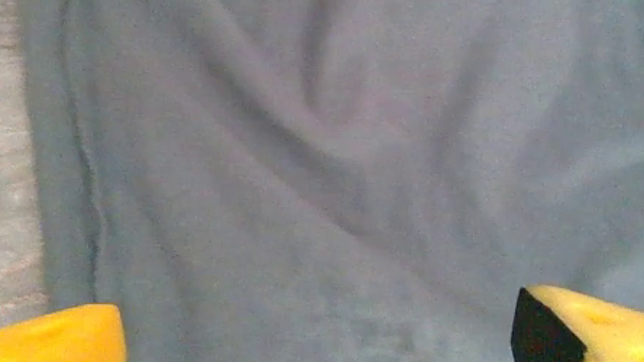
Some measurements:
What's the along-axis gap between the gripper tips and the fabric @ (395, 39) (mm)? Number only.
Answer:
197
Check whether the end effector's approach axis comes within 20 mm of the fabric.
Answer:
no
